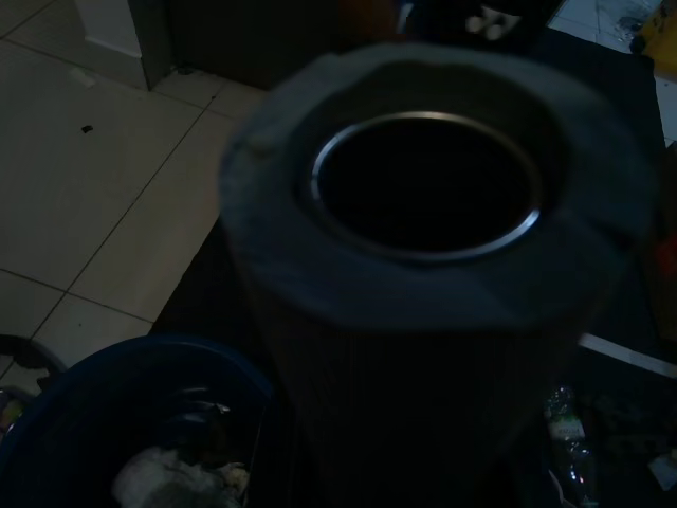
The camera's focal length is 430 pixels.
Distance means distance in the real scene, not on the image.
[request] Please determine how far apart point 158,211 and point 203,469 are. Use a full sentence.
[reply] As the crow flies, point 158,211 to point 203,469 is 530 millimeters.
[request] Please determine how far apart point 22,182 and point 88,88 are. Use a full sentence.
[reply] As the crow flies, point 22,182 to point 88,88 is 305 millimeters.
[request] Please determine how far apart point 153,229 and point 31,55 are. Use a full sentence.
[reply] As the crow flies, point 153,229 to point 31,55 is 625 millimeters.
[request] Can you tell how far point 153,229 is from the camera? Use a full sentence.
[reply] The distance from the camera to point 153,229 comes out to 891 millimeters.
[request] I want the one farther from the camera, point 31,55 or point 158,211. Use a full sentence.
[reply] For point 31,55 versus point 158,211, the deeper object is point 31,55.
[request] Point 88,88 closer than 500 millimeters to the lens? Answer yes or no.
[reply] no
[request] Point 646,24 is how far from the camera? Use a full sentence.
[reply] In camera coordinates, point 646,24 has a depth of 1583 millimeters.
